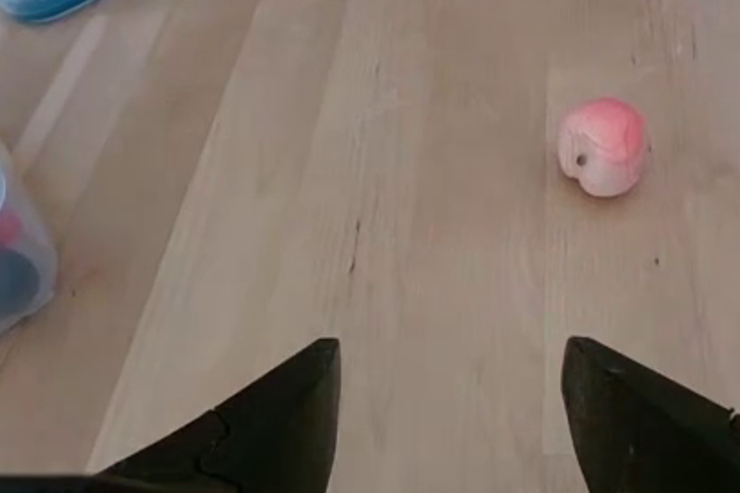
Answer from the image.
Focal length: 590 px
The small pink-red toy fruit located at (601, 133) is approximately 2.8cm in width.
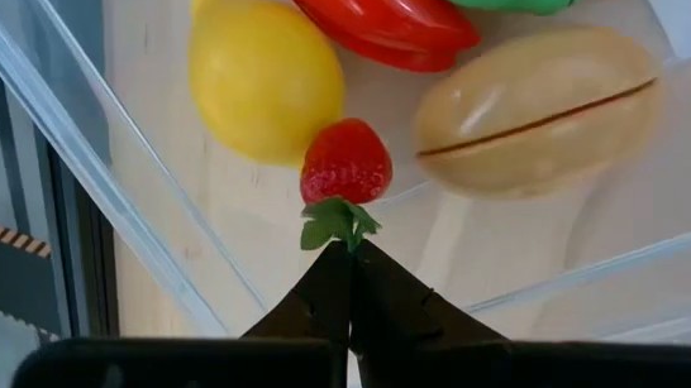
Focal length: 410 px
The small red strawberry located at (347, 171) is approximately 2.3cm in width.
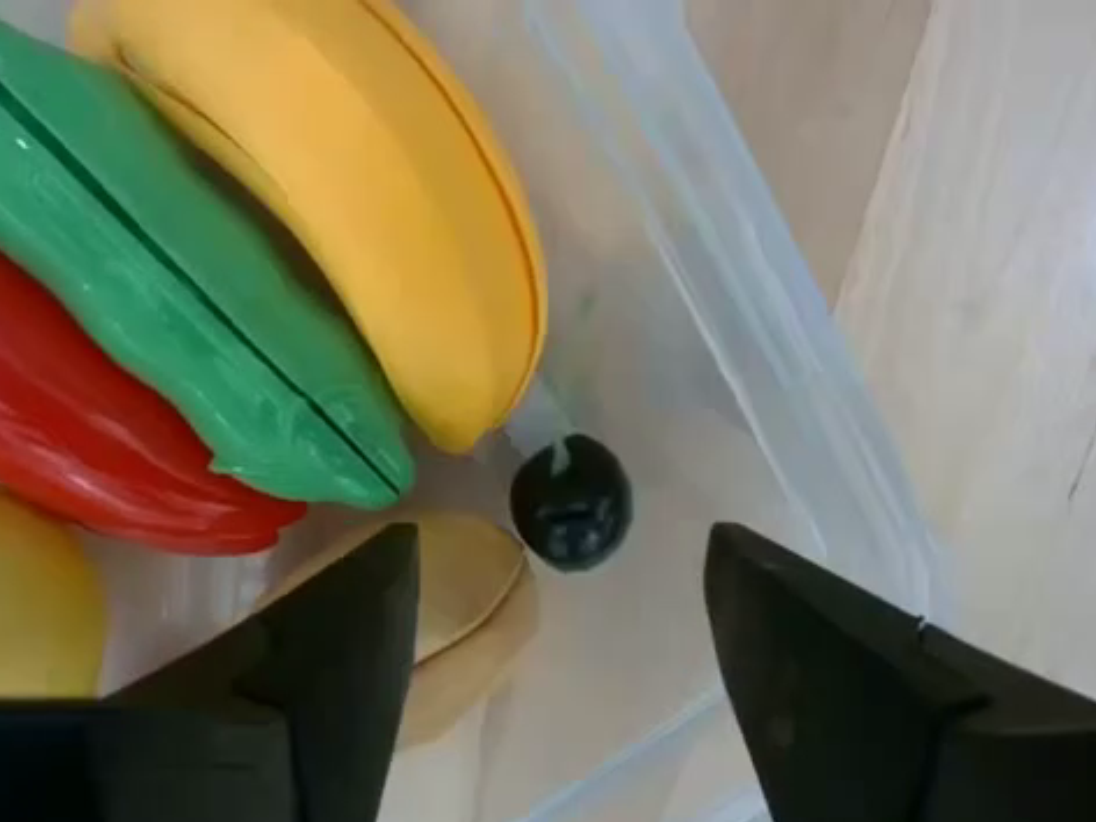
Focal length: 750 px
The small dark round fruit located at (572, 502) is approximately 2.2cm in width.
